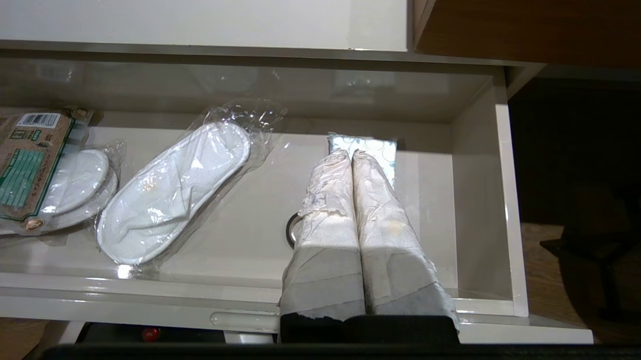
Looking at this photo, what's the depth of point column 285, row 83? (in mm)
Depth: 441 mm.
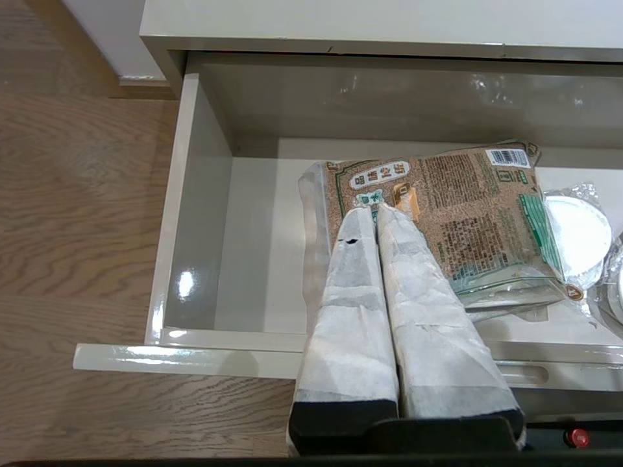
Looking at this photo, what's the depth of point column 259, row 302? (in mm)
Depth: 526 mm.
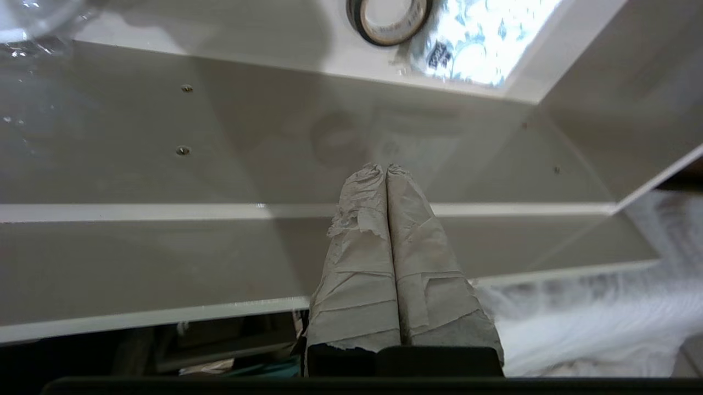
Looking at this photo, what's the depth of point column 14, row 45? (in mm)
Depth: 233 mm.
